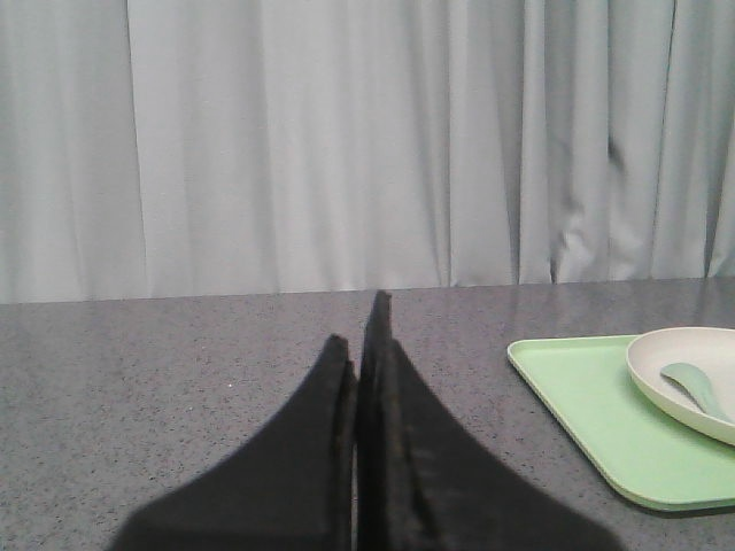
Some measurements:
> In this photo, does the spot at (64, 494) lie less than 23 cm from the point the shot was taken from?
No
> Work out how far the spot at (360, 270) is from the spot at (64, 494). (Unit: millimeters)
Just about 512 mm.
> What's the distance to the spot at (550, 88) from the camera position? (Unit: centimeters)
I'd estimate 83.2 cm.
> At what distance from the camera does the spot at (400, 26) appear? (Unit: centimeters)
Close to 77.3 cm.
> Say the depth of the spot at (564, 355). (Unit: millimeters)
Around 633 mm.
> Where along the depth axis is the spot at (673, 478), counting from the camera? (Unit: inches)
About 16.7 in from the camera.
